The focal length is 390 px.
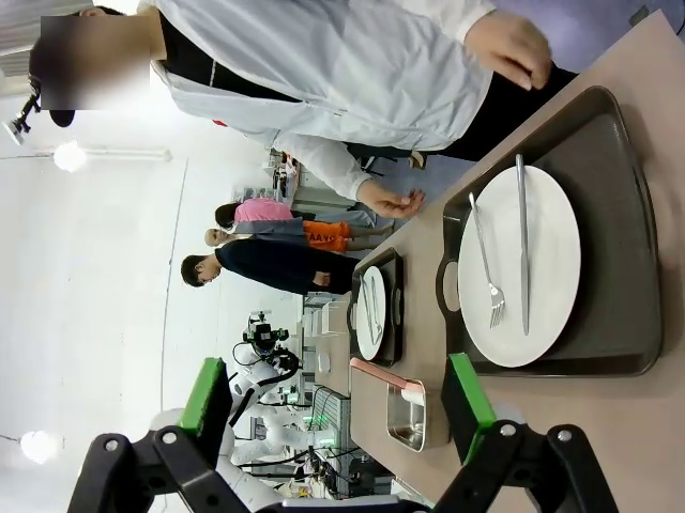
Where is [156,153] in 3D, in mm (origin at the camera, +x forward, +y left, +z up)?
(5095, 2744, 1595)

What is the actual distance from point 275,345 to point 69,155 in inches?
127.01

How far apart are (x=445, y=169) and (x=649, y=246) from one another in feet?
7.54

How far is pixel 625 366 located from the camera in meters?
0.29

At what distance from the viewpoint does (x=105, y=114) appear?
417.5cm

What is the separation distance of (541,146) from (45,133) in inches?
239.65

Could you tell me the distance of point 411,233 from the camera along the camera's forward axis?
869 millimetres

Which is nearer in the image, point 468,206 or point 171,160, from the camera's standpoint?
point 468,206

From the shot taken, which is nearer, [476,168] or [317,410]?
[476,168]

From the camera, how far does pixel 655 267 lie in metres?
0.27

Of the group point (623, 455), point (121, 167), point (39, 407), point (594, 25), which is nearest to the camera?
point (623, 455)

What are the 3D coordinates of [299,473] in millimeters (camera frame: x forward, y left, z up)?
(2553, 331, -1554)

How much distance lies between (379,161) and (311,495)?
311.3 cm

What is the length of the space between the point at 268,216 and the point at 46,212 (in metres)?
3.91

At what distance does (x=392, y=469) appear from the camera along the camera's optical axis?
81.8 centimetres

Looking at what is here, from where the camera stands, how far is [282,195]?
4658 mm

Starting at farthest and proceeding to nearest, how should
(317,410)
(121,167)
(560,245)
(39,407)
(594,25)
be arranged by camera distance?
1. (121,167)
2. (39,407)
3. (317,410)
4. (594,25)
5. (560,245)

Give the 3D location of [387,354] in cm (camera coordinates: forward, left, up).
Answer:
(92.4, -10.6, -22.4)

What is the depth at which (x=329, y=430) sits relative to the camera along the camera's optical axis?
2.09 m

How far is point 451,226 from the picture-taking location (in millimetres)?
643

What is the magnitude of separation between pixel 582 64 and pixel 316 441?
7.377ft

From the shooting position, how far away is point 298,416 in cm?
283.9

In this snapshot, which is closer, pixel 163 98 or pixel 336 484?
pixel 336 484
